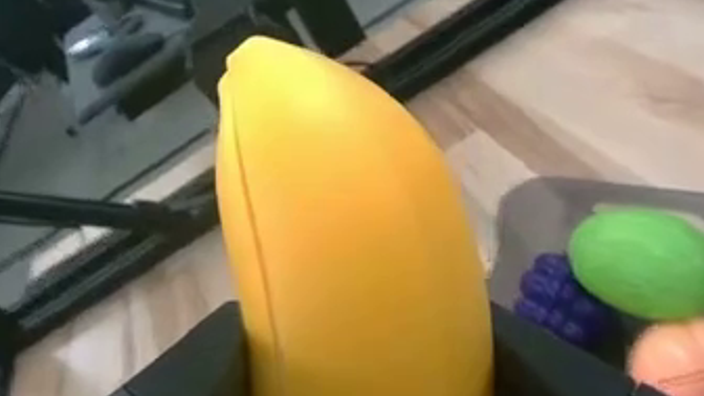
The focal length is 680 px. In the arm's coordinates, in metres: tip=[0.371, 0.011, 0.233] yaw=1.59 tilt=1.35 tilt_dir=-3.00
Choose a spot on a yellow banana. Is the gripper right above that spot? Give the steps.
Yellow banana: pixel (355, 288)
Spot straight below the gripper: (357, 320)
Gap right in the image ~ 0.008 m
Gap up in the image ~ -0.016 m (as if seen from straight overhead; perspective puts the point's pixel above the landing spot)
Image right, in the arm's axes = (cos(yaw), sin(yaw)) = (cos(1.59), sin(1.59)) = (-0.019, 1.000)
Image up, in the arm's axes = (-sin(yaw), cos(yaw)) = (-1.000, -0.019)
Move = gap right * image right + gap up * image up = 0.008 * (-0.019, 1.000) + (-0.016) * (-1.000, -0.019) = (0.016, 0.008) m
Goal = tip + move = (0.371, 0.011) + (0.016, 0.008) = (0.387, 0.019) m
Length of the move = sqrt(0.016**2 + 0.008**2) = 0.018 m
Lined up (within 0.02 m)? 0.018 < 0.02, so yes
